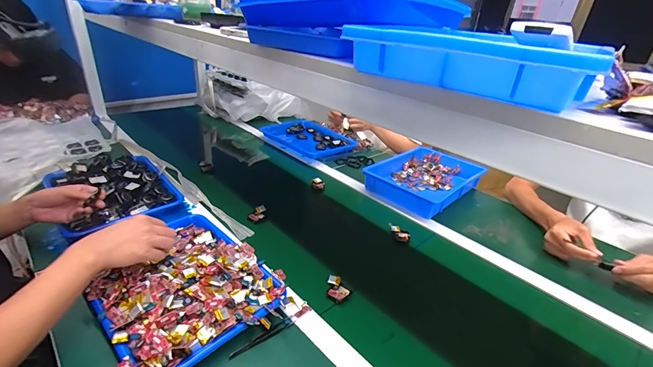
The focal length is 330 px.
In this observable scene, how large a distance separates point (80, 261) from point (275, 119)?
1.036 metres

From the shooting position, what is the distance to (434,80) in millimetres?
295

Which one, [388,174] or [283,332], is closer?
[283,332]

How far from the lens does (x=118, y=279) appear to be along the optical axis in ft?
1.766

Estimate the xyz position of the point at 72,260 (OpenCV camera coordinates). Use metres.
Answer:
(-0.352, 0.107, 0.454)

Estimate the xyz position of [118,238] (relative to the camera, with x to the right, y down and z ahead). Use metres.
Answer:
(-0.315, 0.083, 0.496)

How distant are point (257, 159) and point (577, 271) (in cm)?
113.6

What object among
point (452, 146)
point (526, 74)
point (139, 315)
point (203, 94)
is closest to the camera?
point (526, 74)

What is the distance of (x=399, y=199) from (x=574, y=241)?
395 mm

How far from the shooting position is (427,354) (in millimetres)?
510

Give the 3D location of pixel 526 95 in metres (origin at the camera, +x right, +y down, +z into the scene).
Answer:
(0.155, -0.069, 0.254)

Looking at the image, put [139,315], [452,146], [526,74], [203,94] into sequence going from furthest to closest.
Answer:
[203,94] → [139,315] → [452,146] → [526,74]

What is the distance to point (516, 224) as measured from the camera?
850 mm

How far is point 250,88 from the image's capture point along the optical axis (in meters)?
1.297

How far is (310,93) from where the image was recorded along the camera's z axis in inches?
16.73

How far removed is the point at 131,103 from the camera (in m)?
1.885

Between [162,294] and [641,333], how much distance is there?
800 mm

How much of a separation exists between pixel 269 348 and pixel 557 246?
640 millimetres

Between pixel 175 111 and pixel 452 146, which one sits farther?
pixel 175 111

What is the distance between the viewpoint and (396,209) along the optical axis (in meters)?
0.882

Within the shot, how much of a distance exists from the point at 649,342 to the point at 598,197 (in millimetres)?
531

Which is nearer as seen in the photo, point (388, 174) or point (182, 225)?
point (182, 225)

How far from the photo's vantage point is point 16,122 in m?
1.066
